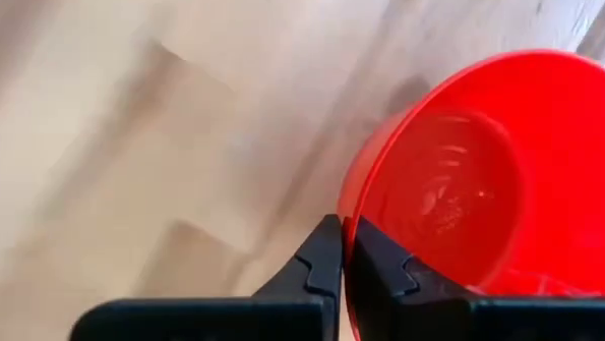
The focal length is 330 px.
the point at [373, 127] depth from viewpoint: 15.6 centimetres
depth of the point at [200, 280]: 15.3 centimetres
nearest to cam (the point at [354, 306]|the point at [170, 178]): the point at [354, 306]
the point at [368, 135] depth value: 15.6 centimetres
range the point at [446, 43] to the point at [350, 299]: 13.0 centimetres
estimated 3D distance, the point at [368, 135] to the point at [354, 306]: 8.9 centimetres
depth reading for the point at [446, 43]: 15.6 centimetres
